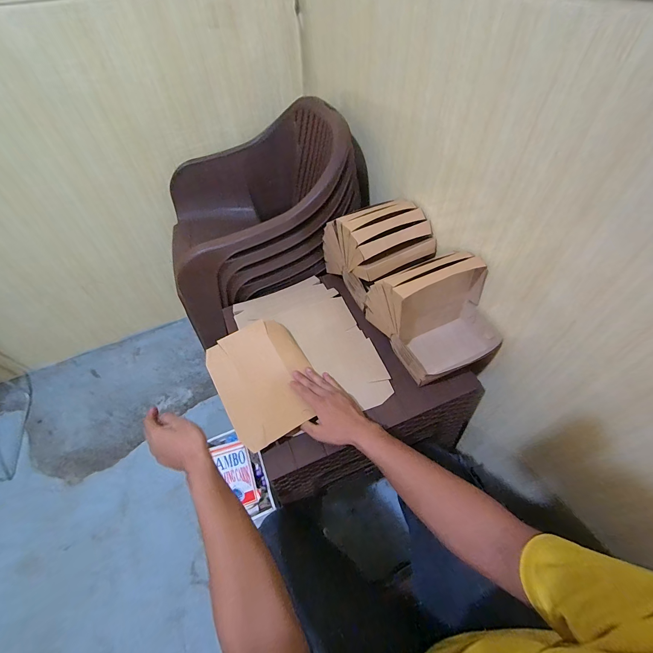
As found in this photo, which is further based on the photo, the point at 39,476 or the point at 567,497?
the point at 39,476

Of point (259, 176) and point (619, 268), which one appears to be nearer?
point (619, 268)

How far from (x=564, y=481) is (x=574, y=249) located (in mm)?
427

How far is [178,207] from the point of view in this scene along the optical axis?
1110 mm

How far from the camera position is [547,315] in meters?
0.500

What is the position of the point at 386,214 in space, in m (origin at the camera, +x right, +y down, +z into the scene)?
(0.132, -0.247, 0.687)

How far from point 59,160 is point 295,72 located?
84.0 centimetres

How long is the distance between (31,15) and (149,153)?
374 millimetres

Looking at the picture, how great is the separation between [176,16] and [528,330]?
50.02 inches

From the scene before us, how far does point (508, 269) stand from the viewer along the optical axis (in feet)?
1.782

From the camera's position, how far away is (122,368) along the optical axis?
1.420 metres

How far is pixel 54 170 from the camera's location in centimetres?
102.6

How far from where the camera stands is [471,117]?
1.683 ft

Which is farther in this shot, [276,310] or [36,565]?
[36,565]

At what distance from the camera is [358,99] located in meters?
0.800

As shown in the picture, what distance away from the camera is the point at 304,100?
0.921 meters

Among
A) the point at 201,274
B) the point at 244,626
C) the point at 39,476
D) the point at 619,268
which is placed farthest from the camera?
the point at 39,476

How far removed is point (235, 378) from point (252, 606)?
0.354 m

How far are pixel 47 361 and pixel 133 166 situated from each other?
1.016 meters

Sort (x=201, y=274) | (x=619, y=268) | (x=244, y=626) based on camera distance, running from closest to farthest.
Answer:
1. (x=244, y=626)
2. (x=619, y=268)
3. (x=201, y=274)

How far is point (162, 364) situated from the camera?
1.438 meters

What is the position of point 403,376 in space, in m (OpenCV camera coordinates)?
(0.156, 0.101, 0.632)

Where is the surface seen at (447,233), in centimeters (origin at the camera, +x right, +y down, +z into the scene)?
(25.5, -19.5, 65.0)
